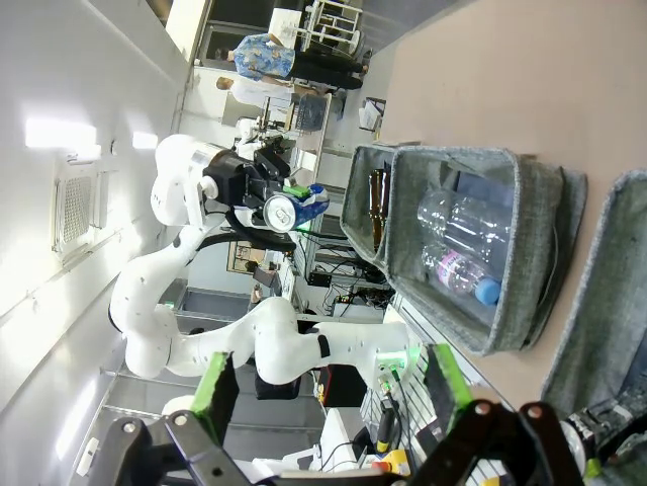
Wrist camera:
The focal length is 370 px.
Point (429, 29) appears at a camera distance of 71.6 centimeters.
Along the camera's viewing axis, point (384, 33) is 350.0 centimeters out.
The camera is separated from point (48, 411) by 209.9 centimeters.
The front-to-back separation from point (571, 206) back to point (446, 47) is 30.2 centimeters.
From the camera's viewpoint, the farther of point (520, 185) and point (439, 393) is point (520, 185).
